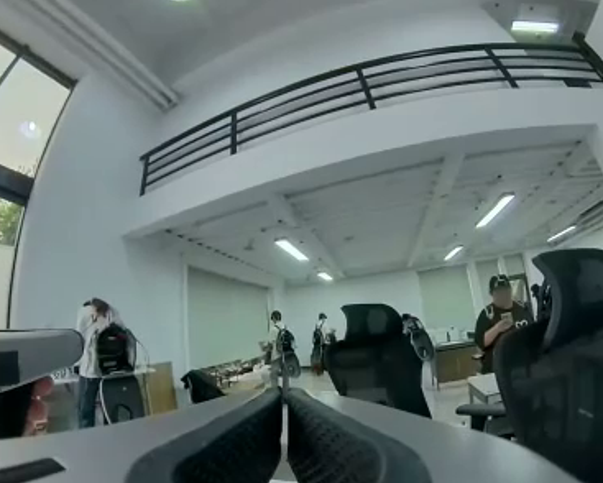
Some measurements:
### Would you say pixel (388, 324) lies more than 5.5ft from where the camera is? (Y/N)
N

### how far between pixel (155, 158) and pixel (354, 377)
Estimated: 12.0ft.

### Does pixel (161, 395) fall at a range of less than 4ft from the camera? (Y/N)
N

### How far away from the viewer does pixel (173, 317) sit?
That's 10.4ft.

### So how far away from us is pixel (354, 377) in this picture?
2.6ft or so.

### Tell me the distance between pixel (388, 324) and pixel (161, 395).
Roughly 9.6ft.

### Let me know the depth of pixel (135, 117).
It's roughly 10.3ft from the lens.

